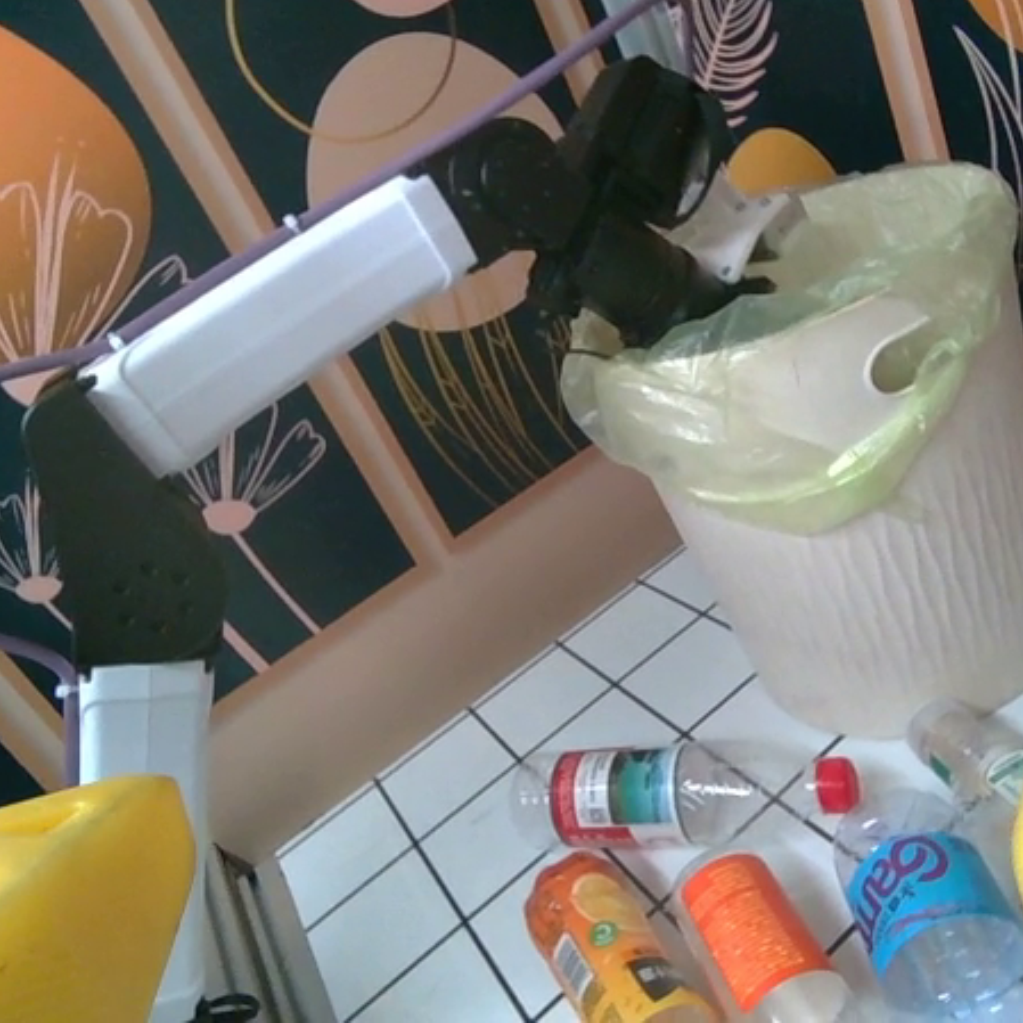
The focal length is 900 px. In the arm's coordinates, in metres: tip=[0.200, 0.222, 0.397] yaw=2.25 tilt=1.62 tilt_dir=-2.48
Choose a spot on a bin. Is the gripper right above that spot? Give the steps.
Bin: pixel (878, 522)
Going straight down, the gripper lands: below the image
Error right in the image ≈ 0.089 m
Error up in the image ≈ 0.366 m
Image right, in the arm's axes = (cos(yaw), sin(yaw)) = (cos(2.25), sin(2.25)) = (-0.628, 0.778)
Image up, in the arm's axes = (-sin(yaw), cos(yaw)) = (-0.778, -0.628)
Move = error right · image right + error up · image up = 0.089 · (-0.628, 0.778) + 0.366 · (-0.778, -0.628) = (-0.341, -0.161) m
Target = tip + move = (0.200, 0.222) + (-0.341, -0.161) = (-0.141, 0.061) m
Distance to move = √((-0.341)² + (-0.161)²) = 0.377 m
Lined up (within 0.02 m)? 0.377 ≥ 0.02, so no
